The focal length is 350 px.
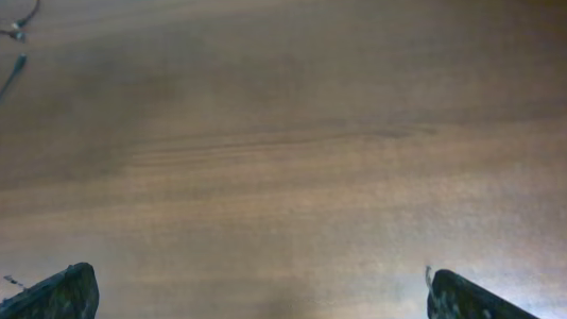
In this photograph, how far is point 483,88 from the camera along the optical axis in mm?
520

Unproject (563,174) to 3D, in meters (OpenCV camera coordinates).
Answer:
(0.373, 0.020, 0.476)

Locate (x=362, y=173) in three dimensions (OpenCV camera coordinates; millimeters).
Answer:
(113, 21, 503)

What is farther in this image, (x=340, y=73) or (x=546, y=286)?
(x=340, y=73)

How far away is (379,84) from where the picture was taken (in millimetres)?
539

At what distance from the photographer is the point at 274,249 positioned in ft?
1.589

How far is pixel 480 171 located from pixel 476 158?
1.9 cm

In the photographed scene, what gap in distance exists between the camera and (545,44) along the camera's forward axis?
20.91 inches

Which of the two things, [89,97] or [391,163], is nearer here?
[391,163]

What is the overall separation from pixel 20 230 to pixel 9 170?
0.364ft

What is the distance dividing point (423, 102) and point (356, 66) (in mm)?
116

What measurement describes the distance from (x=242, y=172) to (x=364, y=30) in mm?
307

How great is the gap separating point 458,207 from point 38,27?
31.77 inches

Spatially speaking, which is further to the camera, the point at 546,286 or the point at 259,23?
the point at 259,23

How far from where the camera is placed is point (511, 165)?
48.6 cm

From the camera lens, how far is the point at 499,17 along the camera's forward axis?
0.551m

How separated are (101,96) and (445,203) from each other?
57.6 cm

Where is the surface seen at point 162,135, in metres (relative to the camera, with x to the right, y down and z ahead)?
(-0.197, -0.039, 0.552)

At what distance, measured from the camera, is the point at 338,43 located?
1.865ft

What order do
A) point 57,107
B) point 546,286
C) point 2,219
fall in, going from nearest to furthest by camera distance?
point 546,286 < point 2,219 < point 57,107

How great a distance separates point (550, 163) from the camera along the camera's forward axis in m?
0.482

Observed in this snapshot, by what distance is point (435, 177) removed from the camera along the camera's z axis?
1.612ft

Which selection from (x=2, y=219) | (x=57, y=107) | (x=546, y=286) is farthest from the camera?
(x=57, y=107)
